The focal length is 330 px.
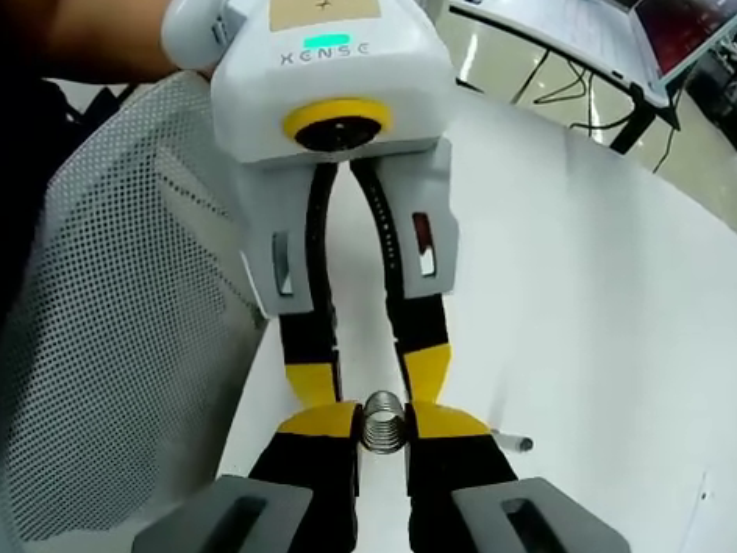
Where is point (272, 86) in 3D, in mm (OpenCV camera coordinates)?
(-21, -40, 60)

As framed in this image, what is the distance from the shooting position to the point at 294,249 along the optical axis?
4.92 inches

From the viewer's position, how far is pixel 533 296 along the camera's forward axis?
280 millimetres

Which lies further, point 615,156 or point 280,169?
point 615,156

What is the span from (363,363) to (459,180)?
0.682 feet

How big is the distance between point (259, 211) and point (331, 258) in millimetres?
164

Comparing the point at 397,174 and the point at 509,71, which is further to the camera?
the point at 509,71

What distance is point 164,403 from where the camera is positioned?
203mm

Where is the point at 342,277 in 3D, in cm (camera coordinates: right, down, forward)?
(-2.2, 0.1, 27.7)

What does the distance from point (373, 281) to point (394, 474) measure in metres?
0.157

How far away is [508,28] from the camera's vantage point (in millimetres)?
249

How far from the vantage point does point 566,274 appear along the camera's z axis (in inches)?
11.47

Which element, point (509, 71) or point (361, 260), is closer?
point (361, 260)

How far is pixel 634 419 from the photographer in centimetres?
23.4

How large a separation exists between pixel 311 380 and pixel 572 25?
443mm

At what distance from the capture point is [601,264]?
299 millimetres

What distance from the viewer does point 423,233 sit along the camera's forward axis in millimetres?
129
